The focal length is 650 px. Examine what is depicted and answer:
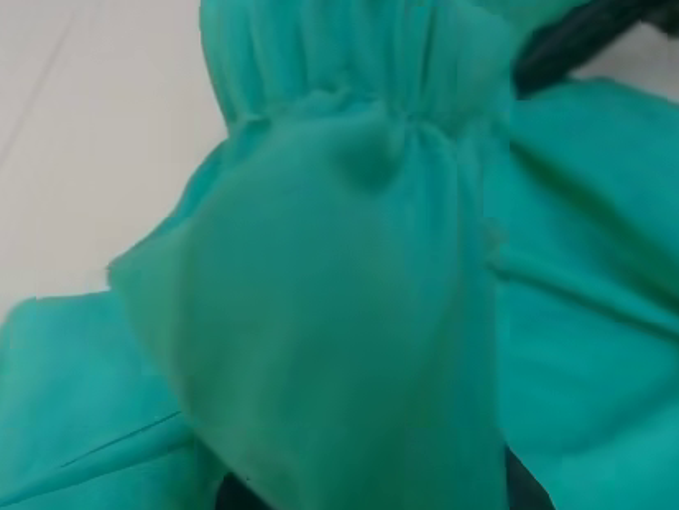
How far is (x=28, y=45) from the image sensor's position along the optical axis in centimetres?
38.3

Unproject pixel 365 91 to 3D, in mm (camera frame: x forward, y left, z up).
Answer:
(80, -3, 20)

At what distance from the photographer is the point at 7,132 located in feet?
1.082

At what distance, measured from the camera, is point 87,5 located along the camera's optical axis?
40.6 cm

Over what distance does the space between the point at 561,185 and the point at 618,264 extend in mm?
33

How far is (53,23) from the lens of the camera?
0.397m

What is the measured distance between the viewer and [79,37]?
1.255 feet

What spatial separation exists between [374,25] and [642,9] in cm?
19.9

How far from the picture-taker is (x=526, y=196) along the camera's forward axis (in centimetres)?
22.3

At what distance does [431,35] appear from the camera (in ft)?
0.291

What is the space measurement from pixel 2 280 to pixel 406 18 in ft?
0.774

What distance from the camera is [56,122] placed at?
331mm

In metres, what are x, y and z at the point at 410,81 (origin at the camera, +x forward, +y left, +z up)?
(0.085, -0.009, 0.022)

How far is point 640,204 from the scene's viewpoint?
20.9 cm

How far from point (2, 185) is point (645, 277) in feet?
0.908

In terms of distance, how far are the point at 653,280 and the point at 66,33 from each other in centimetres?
34.7

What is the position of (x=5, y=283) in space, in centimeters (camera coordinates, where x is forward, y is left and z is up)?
(26.3, 14.0, -1.2)
